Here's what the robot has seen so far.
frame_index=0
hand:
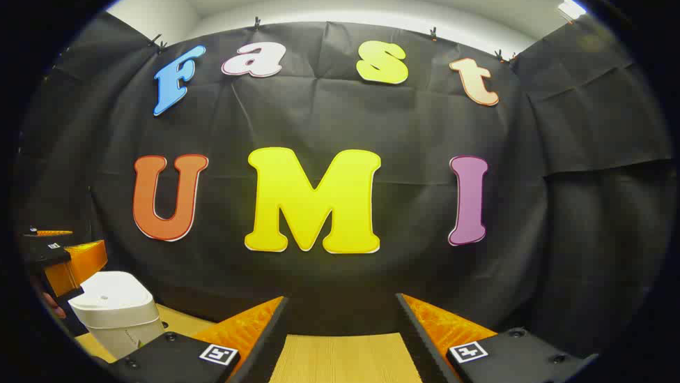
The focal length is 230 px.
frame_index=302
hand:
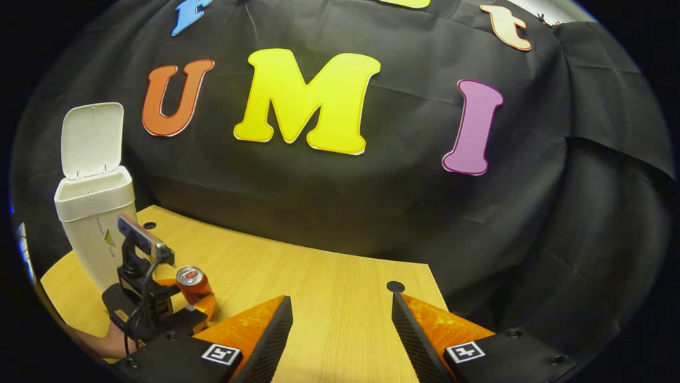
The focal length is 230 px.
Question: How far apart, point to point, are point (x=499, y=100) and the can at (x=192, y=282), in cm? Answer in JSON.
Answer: {"estimate_cm": 90.2}

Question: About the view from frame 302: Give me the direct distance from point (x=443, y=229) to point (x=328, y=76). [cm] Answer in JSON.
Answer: {"estimate_cm": 61.2}

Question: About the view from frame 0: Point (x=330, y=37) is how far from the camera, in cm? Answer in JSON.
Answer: {"estimate_cm": 68.8}

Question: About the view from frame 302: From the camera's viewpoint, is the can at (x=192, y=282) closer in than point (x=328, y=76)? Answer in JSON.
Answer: {"estimate": true}

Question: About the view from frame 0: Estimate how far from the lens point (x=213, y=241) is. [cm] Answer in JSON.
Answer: {"estimate_cm": 55.2}

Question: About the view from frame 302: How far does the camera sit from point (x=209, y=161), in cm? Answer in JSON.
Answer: {"estimate_cm": 60.2}

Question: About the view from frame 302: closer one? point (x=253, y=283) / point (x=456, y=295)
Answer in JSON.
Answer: {"estimate": "point (x=253, y=283)"}

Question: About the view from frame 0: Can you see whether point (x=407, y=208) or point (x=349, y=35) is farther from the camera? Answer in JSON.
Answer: {"estimate": "point (x=349, y=35)"}

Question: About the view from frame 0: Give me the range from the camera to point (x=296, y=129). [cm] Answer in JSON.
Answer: {"estimate_cm": 61.8}

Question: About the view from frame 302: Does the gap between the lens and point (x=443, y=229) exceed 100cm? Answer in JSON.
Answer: {"estimate": false}

